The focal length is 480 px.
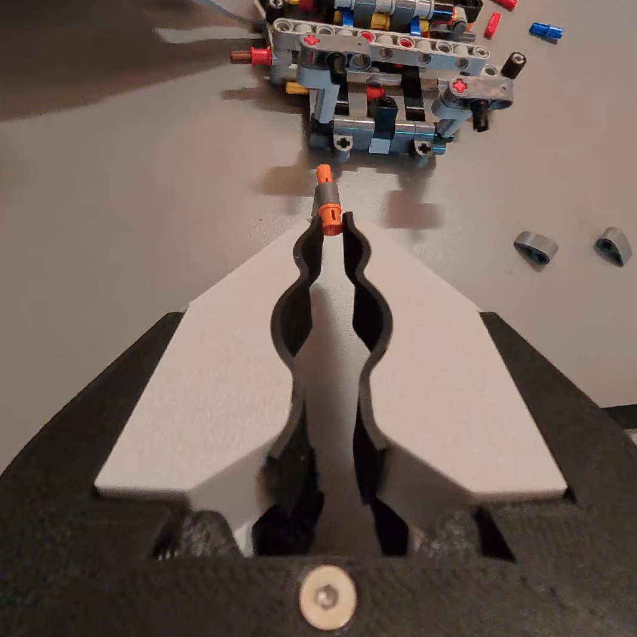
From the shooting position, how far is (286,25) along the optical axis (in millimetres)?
166

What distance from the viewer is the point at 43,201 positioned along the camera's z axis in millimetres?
166

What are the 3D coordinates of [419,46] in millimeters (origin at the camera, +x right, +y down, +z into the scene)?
(40, -108, 175)

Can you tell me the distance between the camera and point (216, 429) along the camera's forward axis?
0.074 metres

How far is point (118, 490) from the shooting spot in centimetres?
6.8

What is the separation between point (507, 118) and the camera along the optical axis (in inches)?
8.17

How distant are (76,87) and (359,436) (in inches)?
6.61

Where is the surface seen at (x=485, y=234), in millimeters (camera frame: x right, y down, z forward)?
(67, -36, 188)

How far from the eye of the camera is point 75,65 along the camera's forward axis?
184 millimetres

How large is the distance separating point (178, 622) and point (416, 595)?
0.024 metres

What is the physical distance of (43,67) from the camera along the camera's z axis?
0.182 meters

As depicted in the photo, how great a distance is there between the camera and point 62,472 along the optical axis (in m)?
0.069

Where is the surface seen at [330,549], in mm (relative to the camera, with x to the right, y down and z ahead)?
(4, 65, 149)

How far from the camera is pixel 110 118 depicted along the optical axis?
17.9cm
